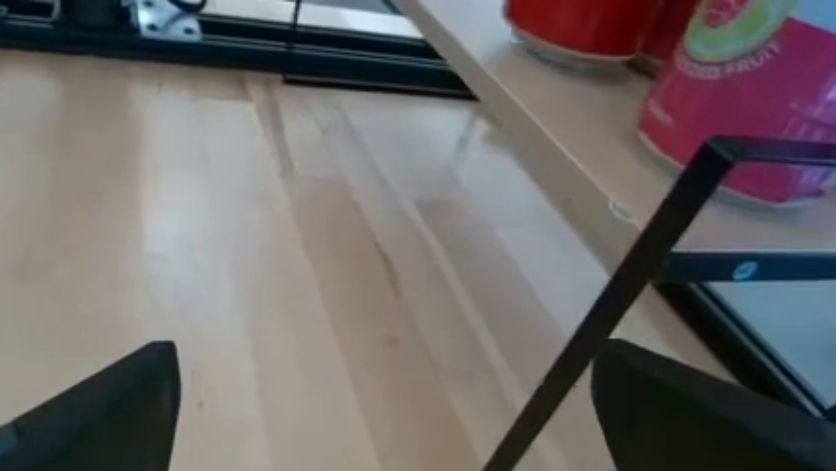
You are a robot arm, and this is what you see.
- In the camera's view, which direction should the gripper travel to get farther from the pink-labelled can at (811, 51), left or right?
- left
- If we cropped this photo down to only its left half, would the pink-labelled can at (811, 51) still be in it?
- no
